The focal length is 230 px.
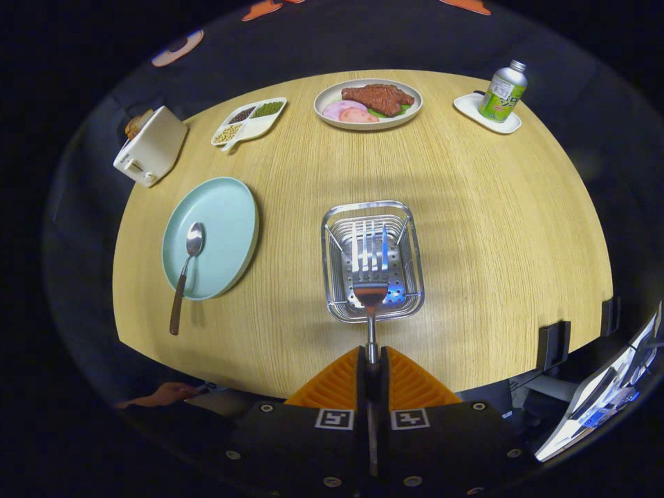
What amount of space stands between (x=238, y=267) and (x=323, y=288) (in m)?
0.119

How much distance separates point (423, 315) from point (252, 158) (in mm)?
414

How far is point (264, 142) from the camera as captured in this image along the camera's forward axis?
0.390 metres

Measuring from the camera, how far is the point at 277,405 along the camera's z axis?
0.218 ft

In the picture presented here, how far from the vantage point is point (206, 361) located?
0.971 feet

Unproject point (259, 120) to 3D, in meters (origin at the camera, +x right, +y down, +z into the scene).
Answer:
(-0.173, -0.318, 0.401)

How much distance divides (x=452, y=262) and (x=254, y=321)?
28.2cm

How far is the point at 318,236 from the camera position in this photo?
0.303 meters

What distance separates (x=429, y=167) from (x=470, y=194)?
7.6 centimetres

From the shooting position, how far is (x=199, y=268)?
1.070 ft

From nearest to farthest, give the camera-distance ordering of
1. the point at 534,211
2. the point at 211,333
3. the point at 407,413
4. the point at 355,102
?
the point at 407,413 → the point at 534,211 → the point at 211,333 → the point at 355,102

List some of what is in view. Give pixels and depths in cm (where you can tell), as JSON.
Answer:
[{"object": "light blue plate", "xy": [229, 207], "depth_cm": 33.9}, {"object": "bottle", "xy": [505, 90]}, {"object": "wooden table", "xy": [499, 228], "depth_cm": 24.8}, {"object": "spoon", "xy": [187, 266], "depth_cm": 33.1}, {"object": "little white tray", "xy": [472, 108], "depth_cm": 31.3}, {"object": "wire cutlery holder", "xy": [409, 243]}]

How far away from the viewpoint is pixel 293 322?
27.9 cm

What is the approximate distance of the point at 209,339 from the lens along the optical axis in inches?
11.94

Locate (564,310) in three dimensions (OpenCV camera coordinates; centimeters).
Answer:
(33.5, 10.3, 18.7)

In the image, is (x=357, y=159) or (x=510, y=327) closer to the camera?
(x=510, y=327)

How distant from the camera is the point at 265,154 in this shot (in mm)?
376
